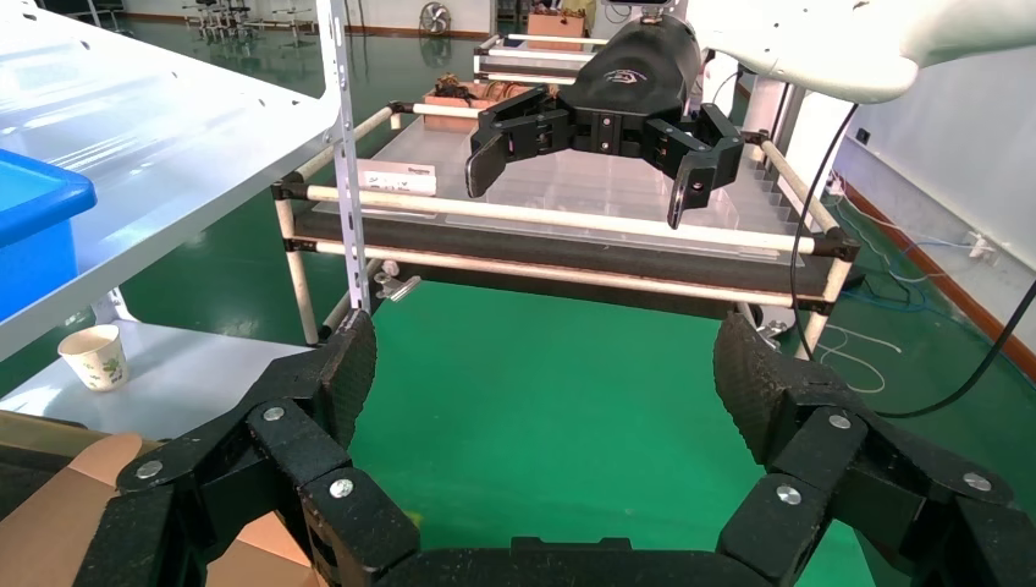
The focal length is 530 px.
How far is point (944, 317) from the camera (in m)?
2.294
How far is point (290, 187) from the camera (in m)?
1.034
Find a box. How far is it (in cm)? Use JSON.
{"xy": [44, 192], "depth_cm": 29.3}
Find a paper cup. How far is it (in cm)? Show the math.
Pixel: (92, 347)
Edges: (85, 329), (101, 390)
Size in the image = sqrt((101 - 85)^2 + (390 - 329)^2) = 63 px
Actual size: about 9.1 cm
Distance from the camera = focal length * actual size / size in the image = 530 * 9.1 / 63 = 76.6 cm
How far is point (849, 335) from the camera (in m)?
2.145
